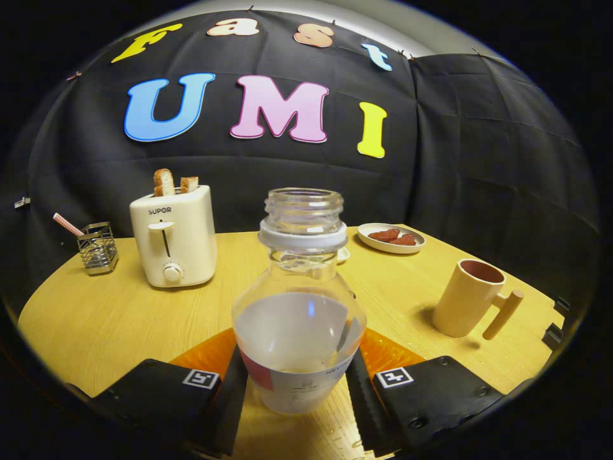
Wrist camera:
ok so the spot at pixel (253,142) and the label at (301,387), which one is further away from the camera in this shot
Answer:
the spot at pixel (253,142)
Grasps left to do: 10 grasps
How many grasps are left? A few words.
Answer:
10 grasps
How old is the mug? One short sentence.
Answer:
I can't tell the mug's age from the photo.
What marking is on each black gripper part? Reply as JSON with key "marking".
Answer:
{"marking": "black-and-white square tag"}
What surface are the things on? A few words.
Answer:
A light wooden table
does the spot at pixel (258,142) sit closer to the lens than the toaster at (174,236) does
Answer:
no
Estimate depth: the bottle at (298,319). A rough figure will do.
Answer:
~0.08 m
